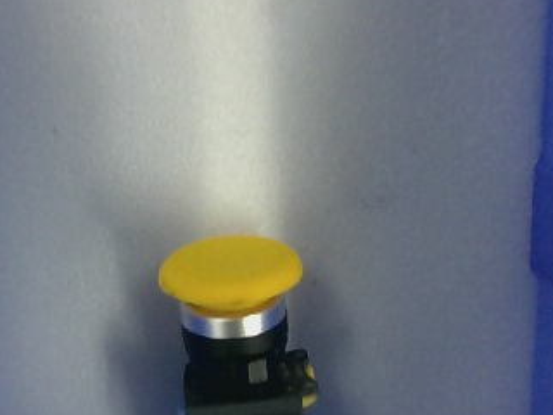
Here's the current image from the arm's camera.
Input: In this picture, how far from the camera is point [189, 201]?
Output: Point [189, 201] sits about 9.1 inches away.
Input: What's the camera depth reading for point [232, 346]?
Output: 8.2 inches from the camera.
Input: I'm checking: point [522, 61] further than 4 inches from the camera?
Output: yes
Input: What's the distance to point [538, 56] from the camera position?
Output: Point [538, 56] sits about 9.2 inches away.
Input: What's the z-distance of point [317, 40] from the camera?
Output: Estimated at 8.8 inches.
